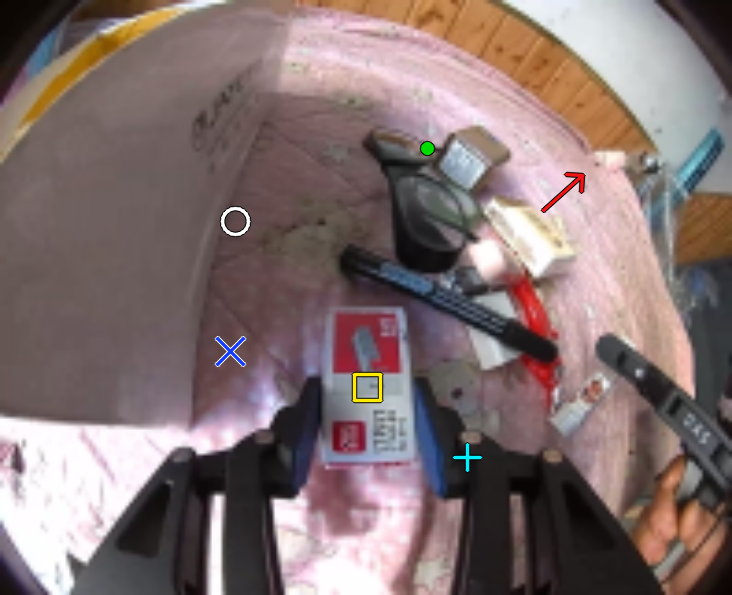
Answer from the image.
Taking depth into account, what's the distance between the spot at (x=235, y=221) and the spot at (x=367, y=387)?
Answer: 12 centimetres
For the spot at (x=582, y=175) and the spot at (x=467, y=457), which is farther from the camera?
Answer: The spot at (x=582, y=175)
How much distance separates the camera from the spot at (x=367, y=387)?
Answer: 11 centimetres
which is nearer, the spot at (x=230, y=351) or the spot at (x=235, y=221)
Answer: The spot at (x=230, y=351)
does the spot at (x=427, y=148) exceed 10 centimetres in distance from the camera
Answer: Yes
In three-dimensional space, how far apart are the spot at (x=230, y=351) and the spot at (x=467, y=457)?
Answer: 11 centimetres
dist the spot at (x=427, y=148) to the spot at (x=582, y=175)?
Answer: 45 centimetres
